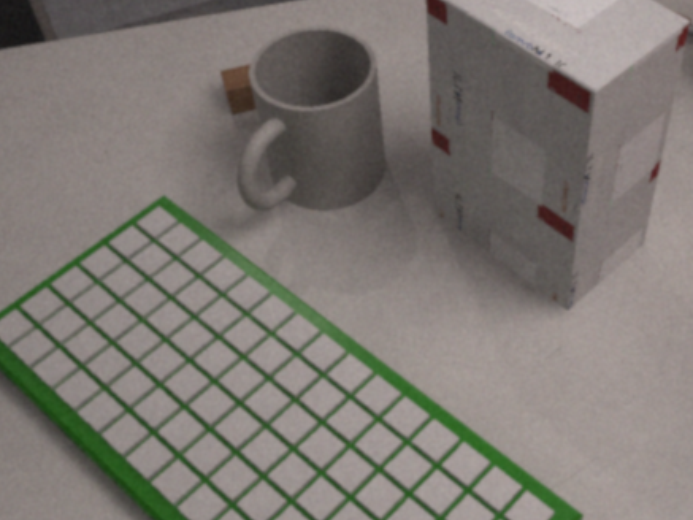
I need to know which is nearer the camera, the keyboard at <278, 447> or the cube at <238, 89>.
the keyboard

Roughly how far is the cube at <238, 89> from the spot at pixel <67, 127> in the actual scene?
around 4.4 inches

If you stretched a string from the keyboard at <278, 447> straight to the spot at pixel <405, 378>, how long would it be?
around 3.1 inches

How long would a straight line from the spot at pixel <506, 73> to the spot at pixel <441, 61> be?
around 1.8 inches

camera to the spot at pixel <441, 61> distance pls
around 19.7 inches

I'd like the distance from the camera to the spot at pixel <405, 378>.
around 20.8 inches

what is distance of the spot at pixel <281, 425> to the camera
around 19.6 inches

